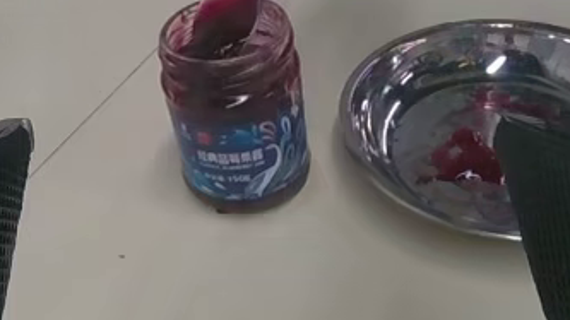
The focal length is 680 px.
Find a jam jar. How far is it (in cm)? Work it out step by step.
Position in the image: (233, 101)
Edges: (170, 113), (302, 99)
Span in pixels = √((302 − 170)² + (113 − 99)²) = 133 px
Real span ≈ 5.3 cm
Distance from the camera = focal length × real span ÷ span in pixels = 680 × 5.3 ÷ 133 = 27.1 cm
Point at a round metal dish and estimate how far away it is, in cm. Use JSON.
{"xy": [439, 86], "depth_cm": 31.7}
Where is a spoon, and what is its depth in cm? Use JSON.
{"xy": [226, 16], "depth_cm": 25.1}
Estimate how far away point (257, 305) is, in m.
0.25
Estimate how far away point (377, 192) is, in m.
0.29
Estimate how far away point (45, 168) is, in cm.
33.4
